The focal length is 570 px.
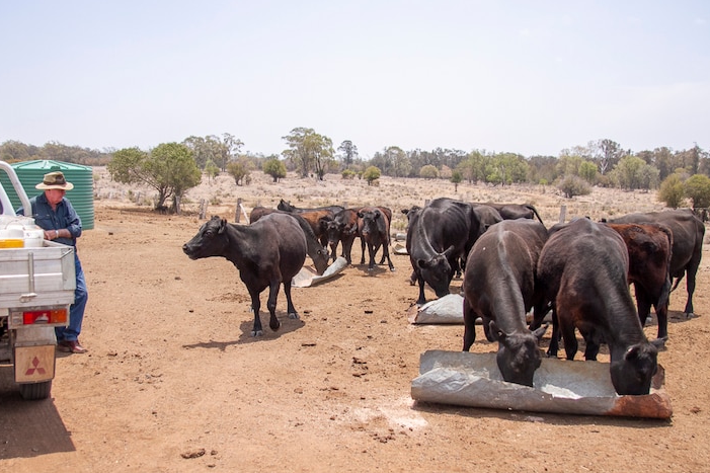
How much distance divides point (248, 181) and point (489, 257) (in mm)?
54041

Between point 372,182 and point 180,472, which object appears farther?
point 372,182

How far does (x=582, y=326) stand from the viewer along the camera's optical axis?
616 centimetres

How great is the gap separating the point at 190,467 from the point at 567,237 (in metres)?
5.01

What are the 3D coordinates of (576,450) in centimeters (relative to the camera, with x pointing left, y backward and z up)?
(-184, -469, -177)

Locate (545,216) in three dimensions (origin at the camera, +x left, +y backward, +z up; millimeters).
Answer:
(-11834, -35594, 1245)

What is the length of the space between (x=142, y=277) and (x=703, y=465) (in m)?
11.3

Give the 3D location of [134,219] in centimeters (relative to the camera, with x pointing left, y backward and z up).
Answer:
(1013, -2608, 78)

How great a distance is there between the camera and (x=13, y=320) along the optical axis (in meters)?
4.62

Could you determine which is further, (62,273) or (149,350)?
(149,350)

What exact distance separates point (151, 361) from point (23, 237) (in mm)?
2340

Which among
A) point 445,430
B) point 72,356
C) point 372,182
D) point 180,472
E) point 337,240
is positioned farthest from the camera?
point 372,182

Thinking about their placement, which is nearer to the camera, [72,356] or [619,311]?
[619,311]

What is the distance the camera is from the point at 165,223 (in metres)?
25.0

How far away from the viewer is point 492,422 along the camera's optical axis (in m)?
5.23

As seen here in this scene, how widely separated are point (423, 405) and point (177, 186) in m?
26.9

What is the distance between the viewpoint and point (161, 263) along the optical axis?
48.1 ft

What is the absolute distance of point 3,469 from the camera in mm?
4255

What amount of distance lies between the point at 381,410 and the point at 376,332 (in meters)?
3.18

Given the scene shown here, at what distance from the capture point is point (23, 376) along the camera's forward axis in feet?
16.1

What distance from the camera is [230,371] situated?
684cm

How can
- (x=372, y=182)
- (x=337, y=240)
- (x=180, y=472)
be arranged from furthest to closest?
1. (x=372, y=182)
2. (x=337, y=240)
3. (x=180, y=472)

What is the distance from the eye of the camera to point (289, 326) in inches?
366
